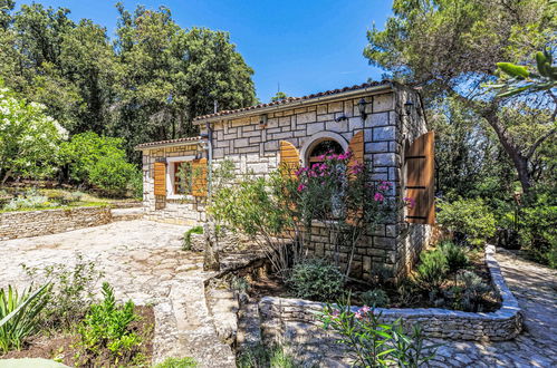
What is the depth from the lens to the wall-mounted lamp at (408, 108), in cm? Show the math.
Opposite edges: (410, 100), (406, 114)
Actual size parallel to the image plane ≈ 31.4 cm
Size in pixels = √((410 - 406)² + (114 - 100)²) = 15 px
Focal length ≈ 260 px
Distance from the camera = focal length · actual size / size in pixels = 260 · 31.4 / 15 = 544.3 cm
